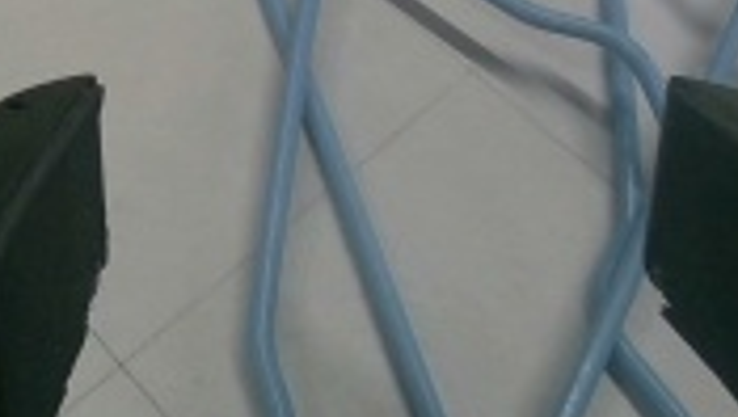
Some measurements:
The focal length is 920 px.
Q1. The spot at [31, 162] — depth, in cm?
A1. 7.7 centimetres.

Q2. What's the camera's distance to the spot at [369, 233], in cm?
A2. 17.3 centimetres.

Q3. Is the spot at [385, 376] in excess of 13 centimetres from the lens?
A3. Yes.

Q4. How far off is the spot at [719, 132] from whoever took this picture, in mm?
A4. 90 millimetres.

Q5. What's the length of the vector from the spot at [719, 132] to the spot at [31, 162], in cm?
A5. 6.4 centimetres.

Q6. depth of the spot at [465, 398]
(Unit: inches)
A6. 6.4 inches.

